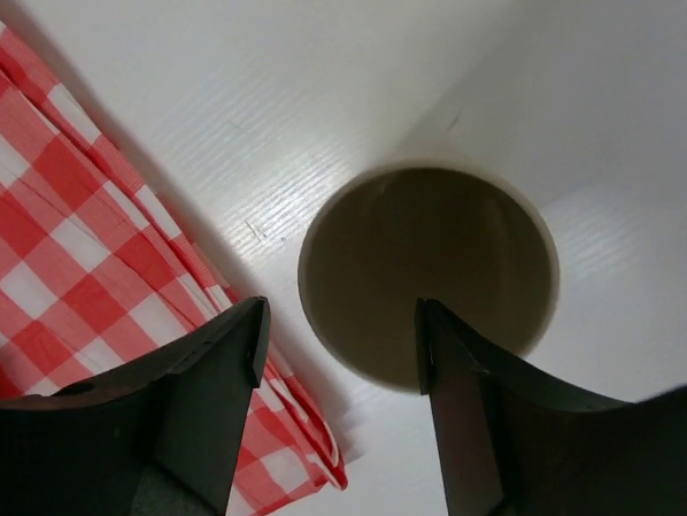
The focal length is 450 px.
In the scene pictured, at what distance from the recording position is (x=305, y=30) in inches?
8.34

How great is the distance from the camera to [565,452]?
48mm

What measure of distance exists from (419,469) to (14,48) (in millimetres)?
331

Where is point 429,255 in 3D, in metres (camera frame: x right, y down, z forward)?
(0.041, -0.001, 0.217)

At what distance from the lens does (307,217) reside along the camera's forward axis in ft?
0.804

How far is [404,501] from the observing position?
0.307m

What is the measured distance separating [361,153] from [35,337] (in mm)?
244

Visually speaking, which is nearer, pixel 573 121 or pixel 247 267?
pixel 573 121

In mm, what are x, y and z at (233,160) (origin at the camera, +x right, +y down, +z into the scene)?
(-58, -52, 240)

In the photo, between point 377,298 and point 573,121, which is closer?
point 377,298

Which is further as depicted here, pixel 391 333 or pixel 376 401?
pixel 376 401

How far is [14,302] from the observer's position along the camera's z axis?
0.290m

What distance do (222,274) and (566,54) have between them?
210mm

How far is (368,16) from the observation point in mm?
206

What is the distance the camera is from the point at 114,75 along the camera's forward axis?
233 millimetres

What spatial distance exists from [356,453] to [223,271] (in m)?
0.148

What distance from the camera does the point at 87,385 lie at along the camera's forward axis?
0.081 meters

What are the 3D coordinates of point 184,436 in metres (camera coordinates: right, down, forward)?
(-0.030, 0.034, 0.086)

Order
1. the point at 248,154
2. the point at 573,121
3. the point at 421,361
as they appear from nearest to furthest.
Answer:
the point at 421,361 → the point at 573,121 → the point at 248,154

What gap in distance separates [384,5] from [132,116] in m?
0.141

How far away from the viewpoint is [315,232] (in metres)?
0.135

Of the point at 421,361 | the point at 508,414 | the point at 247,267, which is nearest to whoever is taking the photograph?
the point at 508,414

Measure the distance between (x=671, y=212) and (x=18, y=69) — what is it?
335 mm
